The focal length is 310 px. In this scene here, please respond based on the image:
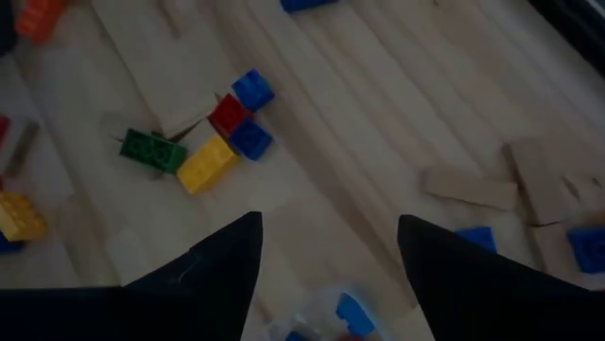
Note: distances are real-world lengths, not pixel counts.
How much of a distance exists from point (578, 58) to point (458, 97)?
4.28 inches

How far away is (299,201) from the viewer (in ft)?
1.048

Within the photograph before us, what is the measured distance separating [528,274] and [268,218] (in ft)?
0.899

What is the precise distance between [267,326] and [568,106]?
0.355 m

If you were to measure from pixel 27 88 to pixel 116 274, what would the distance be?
286mm

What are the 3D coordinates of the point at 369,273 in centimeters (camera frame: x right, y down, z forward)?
(6.2, 9.8, 29.7)

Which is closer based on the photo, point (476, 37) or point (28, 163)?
point (476, 37)

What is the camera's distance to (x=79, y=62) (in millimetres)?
399

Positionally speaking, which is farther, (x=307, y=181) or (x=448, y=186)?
(x=307, y=181)

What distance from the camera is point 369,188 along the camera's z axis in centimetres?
30.6

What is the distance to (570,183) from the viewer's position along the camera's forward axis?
27.1 centimetres

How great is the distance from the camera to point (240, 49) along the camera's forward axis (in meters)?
0.353

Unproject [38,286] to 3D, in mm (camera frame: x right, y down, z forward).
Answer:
(-328, 141, 374)

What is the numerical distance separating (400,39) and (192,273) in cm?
32.3

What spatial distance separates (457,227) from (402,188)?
0.061 metres

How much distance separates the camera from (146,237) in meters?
0.350

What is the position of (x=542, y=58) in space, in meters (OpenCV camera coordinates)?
(0.224, -0.107, 0.287)

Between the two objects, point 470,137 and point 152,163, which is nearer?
point 470,137

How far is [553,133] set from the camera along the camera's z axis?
0.278 meters

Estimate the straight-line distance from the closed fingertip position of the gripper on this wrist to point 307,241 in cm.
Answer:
21.0

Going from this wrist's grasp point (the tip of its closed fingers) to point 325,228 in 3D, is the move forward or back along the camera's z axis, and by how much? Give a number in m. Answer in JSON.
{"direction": "forward", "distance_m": 0.201}

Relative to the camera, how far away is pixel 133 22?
0.389m

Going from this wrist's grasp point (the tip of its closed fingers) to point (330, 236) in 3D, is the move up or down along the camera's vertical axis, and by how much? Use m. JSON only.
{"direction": "down", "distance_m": 0.046}

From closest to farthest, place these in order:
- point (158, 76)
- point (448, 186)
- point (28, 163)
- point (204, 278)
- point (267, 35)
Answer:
point (204, 278), point (448, 186), point (267, 35), point (158, 76), point (28, 163)

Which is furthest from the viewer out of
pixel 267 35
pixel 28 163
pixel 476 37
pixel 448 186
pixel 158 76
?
pixel 28 163

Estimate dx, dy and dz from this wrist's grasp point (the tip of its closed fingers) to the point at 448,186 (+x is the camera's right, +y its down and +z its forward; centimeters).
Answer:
(12.0, -0.6, 16.9)

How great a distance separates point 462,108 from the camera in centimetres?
29.7
